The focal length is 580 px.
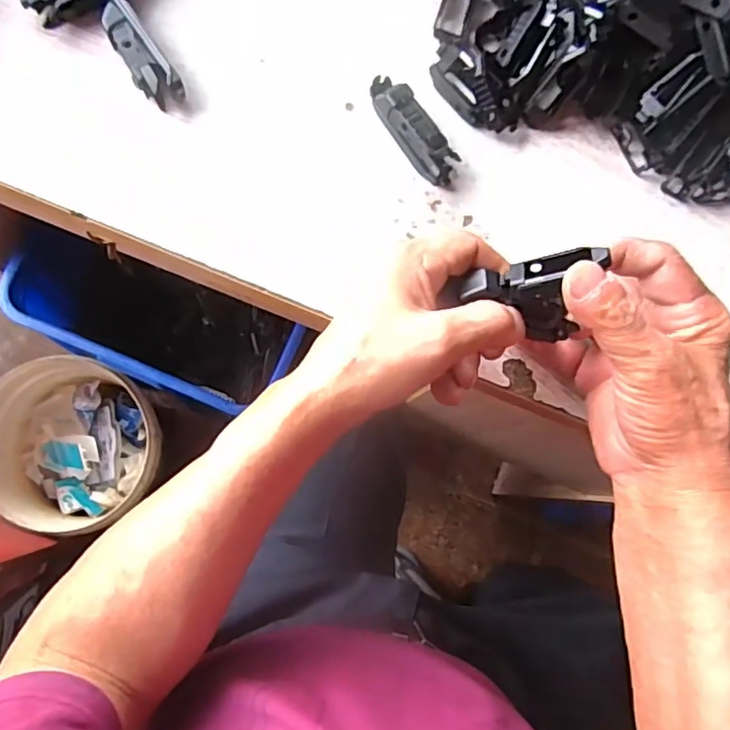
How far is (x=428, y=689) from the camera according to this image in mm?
355

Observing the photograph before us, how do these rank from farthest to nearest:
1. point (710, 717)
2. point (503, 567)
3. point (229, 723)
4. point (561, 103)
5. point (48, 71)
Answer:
point (503, 567) → point (561, 103) → point (48, 71) → point (229, 723) → point (710, 717)

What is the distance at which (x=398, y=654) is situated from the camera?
0.381 meters

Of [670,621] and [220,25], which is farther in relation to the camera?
[220,25]

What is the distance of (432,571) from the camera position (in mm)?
1135

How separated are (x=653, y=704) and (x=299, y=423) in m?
0.232

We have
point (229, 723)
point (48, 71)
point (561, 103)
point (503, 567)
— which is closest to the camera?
point (229, 723)

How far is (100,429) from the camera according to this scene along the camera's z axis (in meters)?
0.936

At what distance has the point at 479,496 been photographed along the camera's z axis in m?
1.166

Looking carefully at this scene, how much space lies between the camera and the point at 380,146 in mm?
396

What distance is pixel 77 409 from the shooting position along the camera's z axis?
3.031 ft

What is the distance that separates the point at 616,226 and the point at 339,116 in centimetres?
19.9

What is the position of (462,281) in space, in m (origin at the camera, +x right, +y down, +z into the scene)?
(0.050, -0.043, 0.319)

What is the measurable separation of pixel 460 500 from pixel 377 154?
89.5 centimetres

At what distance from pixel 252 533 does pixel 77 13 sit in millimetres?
344

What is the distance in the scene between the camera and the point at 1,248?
0.753 m

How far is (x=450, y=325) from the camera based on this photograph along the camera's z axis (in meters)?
0.280

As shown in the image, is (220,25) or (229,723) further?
(220,25)

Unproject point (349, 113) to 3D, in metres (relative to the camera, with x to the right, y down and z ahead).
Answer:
(-0.014, -0.165, 0.398)

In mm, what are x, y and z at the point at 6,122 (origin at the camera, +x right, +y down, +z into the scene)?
(-227, -150, 350)

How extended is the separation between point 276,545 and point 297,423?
240 millimetres

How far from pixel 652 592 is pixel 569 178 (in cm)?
26.4

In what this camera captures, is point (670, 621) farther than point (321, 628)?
No
